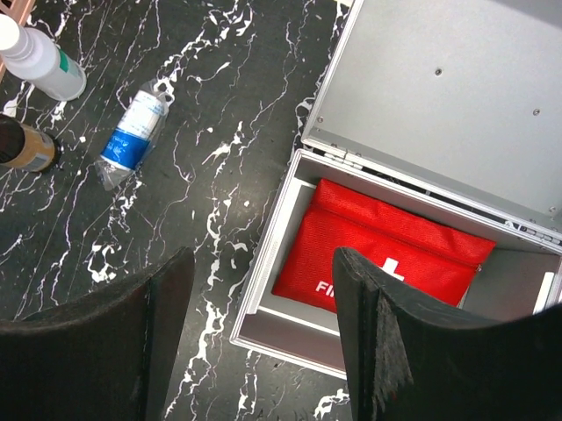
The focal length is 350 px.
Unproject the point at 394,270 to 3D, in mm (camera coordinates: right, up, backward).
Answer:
(113, -57, -344)

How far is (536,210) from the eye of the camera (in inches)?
12.36

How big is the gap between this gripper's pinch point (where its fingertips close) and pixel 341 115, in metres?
0.178

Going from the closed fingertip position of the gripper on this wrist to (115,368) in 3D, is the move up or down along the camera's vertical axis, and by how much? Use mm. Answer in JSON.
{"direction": "down", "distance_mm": 17}

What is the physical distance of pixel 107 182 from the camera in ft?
1.206

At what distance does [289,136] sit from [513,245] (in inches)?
9.85

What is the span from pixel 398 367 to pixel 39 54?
36.6cm

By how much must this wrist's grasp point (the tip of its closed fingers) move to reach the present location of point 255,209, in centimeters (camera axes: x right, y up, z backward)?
(-2.0, 2.2, -23.4)

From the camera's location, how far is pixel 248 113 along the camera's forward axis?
385 mm

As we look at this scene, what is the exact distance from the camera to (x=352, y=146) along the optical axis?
0.937 ft

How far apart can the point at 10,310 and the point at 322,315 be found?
1.087ft

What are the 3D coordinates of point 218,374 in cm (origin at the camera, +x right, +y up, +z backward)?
(-6.9, -17.5, -37.6)

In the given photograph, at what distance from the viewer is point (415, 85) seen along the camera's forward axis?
0.270 m

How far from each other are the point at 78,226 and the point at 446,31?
15.21 inches

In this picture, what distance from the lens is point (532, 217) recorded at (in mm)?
292

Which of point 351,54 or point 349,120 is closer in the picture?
point 351,54

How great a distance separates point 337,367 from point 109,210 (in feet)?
0.916

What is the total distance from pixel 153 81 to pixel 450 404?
397 mm

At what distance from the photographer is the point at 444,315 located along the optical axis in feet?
0.237

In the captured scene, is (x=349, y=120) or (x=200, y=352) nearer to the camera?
(x=349, y=120)

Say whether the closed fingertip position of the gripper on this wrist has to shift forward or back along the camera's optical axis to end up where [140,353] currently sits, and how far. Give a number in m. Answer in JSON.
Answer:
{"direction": "back", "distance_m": 0.059}

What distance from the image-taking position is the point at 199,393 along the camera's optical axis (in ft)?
1.225

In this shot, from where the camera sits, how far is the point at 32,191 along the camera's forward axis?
0.363 metres

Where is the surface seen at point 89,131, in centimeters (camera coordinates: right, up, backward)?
(-20.8, 8.9, -37.0)

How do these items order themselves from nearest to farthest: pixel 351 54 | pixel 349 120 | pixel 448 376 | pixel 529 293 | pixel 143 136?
pixel 448 376 → pixel 351 54 → pixel 349 120 → pixel 529 293 → pixel 143 136

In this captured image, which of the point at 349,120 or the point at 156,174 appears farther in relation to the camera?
the point at 156,174

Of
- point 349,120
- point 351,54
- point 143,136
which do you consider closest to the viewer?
point 351,54
